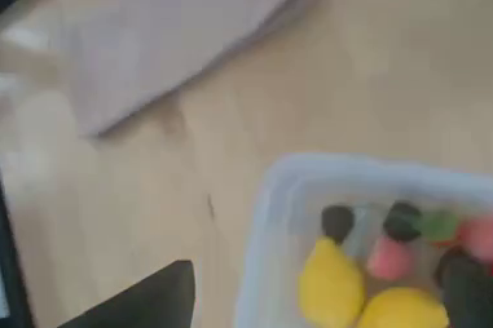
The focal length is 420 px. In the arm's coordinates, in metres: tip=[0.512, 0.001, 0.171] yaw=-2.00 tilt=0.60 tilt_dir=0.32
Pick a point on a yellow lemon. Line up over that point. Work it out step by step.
Yellow lemon: at (404, 322)
Where the gripper would land: (414, 266)
Error right in the picture ≈ -0.001 m
Error up in the picture ≈ -0.029 m
Picture right, in the arm's axes = (cos(yaw), sin(yaw)) = (cos(-2.00), sin(-2.00)) = (-0.416, -0.909)
Picture up, in the arm's axes = (-sin(yaw), cos(yaw)) = (0.909, -0.416)
Move = error right · picture right + error up · picture up = -0.001 · (-0.416, -0.909) + (-0.029) · (0.909, -0.416) = (-0.026, 0.013) m
Target = tip + move = (0.512, 0.001) + (-0.026, 0.013) = (0.486, 0.014) m
Distance to move = √((-0.026)² + 0.013²) = 0.029 m
Lined up before the move (within 0.02 m)? 0.029 ≥ 0.02, so no
